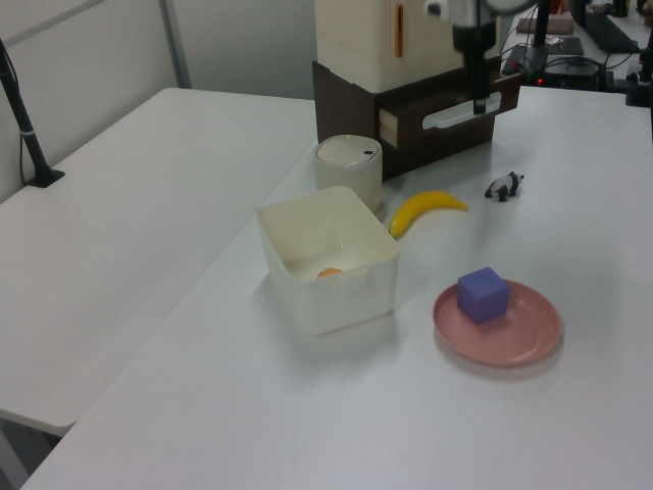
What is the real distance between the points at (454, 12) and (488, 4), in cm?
12.5
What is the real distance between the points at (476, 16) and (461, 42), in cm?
5.7
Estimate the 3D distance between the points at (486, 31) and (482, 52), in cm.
3.7
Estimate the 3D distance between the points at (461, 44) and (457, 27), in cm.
3.0
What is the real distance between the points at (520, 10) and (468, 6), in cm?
12.6
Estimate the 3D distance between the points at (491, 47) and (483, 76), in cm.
5.4
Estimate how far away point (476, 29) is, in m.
1.081
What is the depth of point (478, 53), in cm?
108.1
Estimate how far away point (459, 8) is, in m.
1.030
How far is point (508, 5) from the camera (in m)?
0.905
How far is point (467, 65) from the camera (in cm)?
111.5
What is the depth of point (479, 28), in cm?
106.7
